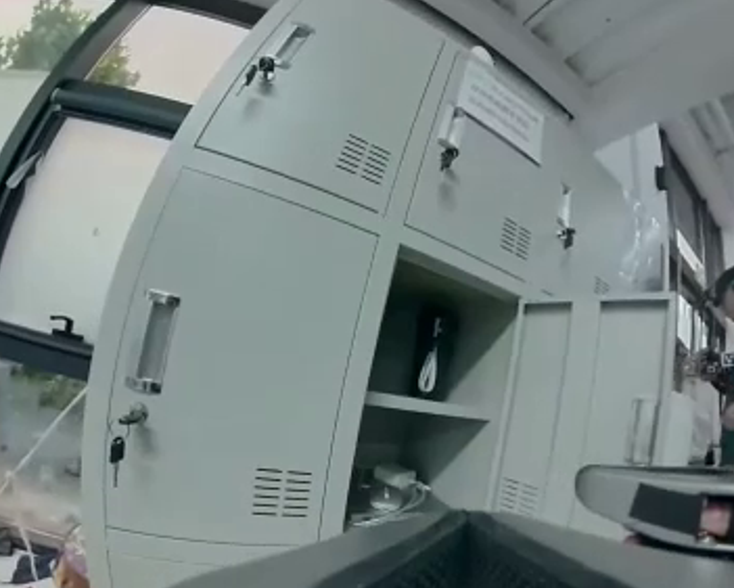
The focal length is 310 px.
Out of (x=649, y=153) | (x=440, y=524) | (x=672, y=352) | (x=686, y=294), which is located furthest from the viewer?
(x=686, y=294)

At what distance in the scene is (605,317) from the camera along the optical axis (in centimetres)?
38.3

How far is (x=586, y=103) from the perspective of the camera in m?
1.333

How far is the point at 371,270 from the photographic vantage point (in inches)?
17.04

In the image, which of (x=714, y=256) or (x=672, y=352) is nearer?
(x=672, y=352)

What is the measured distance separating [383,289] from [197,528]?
375mm

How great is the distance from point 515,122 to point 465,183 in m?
0.229

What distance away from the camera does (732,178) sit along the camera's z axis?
8.690 ft

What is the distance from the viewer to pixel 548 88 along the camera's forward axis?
4.408ft

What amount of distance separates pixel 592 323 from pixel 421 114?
43.9cm

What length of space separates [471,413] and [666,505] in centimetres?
44.1

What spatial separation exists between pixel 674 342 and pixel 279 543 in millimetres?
586

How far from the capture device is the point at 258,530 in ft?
1.072

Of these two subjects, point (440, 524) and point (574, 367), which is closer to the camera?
point (440, 524)

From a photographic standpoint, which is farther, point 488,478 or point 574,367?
point 488,478

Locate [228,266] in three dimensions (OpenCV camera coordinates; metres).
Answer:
(-0.161, -0.034, 0.381)

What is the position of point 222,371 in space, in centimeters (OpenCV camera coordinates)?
(-16.6, 8.2, 35.8)

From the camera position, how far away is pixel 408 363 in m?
0.805

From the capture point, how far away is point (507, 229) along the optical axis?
0.523 meters

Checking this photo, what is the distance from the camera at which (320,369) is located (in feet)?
1.279

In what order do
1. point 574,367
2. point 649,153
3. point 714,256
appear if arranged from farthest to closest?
1. point 714,256
2. point 649,153
3. point 574,367

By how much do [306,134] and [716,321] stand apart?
5.049 meters

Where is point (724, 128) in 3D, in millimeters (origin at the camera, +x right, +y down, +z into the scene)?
(4200, -2480, 2263)
